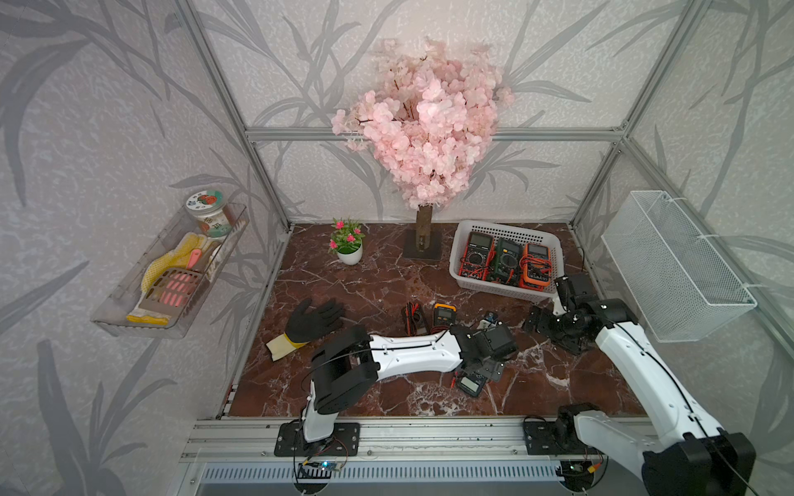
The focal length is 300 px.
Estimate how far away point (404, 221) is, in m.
1.249
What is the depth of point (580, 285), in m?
0.628
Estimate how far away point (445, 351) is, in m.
0.542
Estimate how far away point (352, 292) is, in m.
1.027
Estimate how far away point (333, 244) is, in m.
1.003
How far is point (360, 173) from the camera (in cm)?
109.7
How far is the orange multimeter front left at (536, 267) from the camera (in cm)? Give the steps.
Opposite edges: (519, 267), (552, 267)
Real span ≈ 10.1 cm
Span in the image = 552 - 519 = 33 px
Depth = focal length · real span / span in the image = 300 · 10.1 / 33 = 91.8 cm
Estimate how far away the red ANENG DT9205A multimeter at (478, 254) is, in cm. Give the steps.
Opposite edges: (463, 251), (494, 258)
Real span ≈ 10.7 cm
Span in the image = √((494 - 463)² + (258 - 251)²) = 32 px
Depth = focal length · real span / span in the image = 300 · 10.7 / 32 = 100.3 cm
